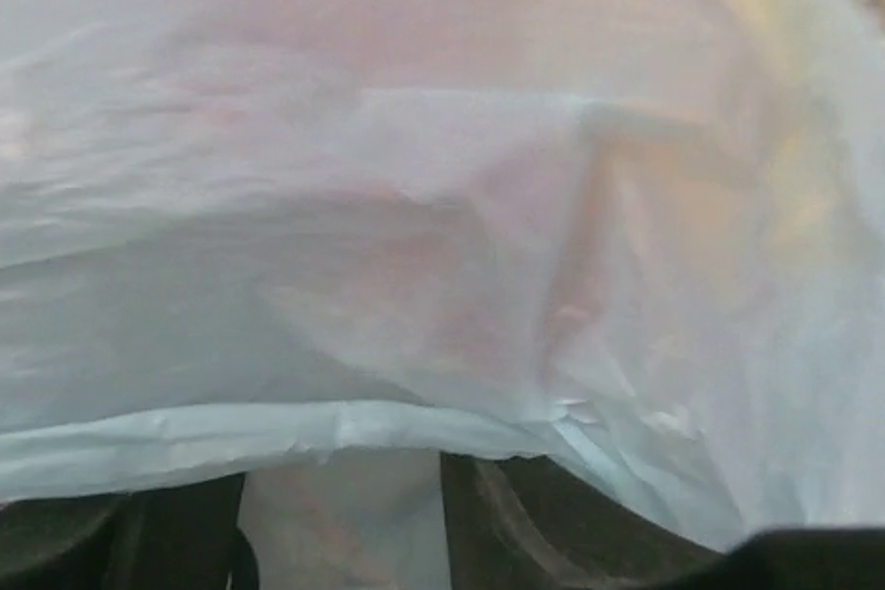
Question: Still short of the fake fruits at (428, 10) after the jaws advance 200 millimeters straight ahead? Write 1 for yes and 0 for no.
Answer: 0

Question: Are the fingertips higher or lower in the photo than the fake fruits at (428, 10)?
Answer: lower

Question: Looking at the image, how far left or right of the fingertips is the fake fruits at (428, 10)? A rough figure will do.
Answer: right by 2 centimeters

